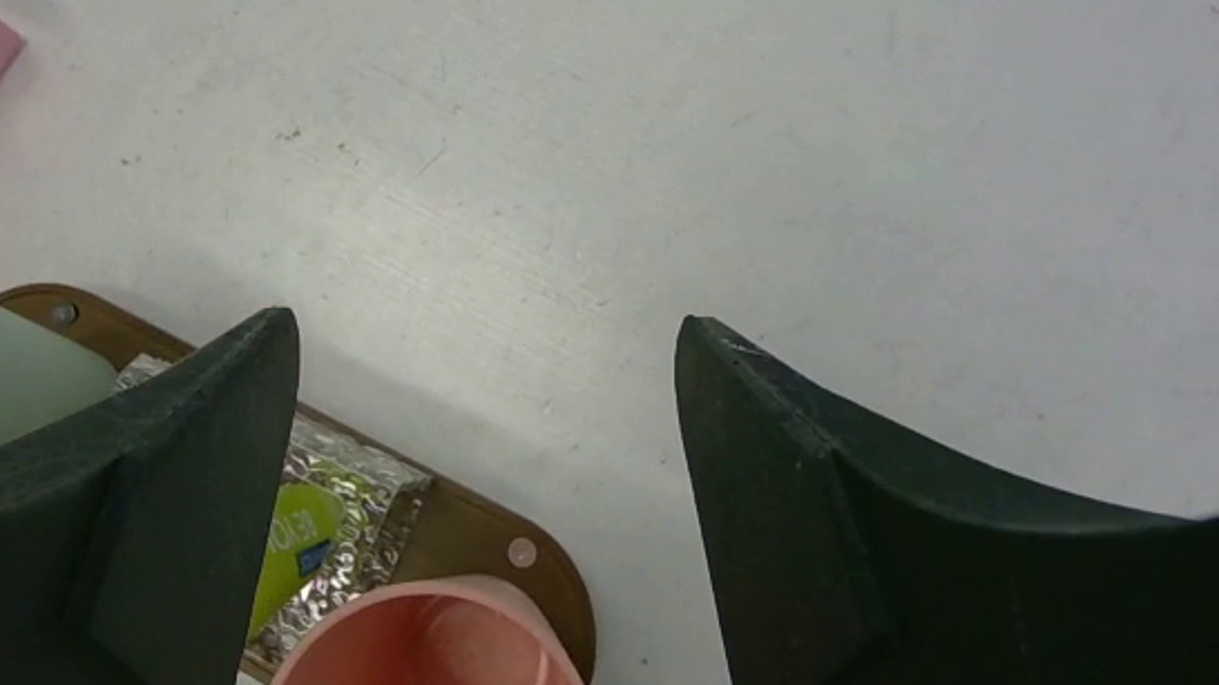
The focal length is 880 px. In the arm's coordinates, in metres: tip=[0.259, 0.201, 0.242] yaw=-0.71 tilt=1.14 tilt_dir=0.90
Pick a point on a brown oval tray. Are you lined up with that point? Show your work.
Brown oval tray: pixel (463, 534)
Spot straight below the gripper: (535, 418)
Offset right in the image: about -0.028 m
Offset up in the image: about -0.047 m
Image right, in the arm's axes = (cos(yaw), sin(yaw)) = (cos(-0.71), sin(-0.71)) = (0.758, -0.652)
Image up, in the arm's axes = (-sin(yaw), cos(yaw)) = (0.652, 0.758)
Move = offset right * image right + offset up * image up = -0.028 * (0.758, -0.652) + (-0.047) * (0.652, 0.758) = (-0.052, -0.017) m
Target = tip + move = (0.259, 0.201) + (-0.052, -0.017) = (0.207, 0.184) m
Length of the move = sqrt((-0.052)^2 + (-0.017)^2) = 0.055 m
Lined up (within 0.02 m)? 0.055 >= 0.02, so no
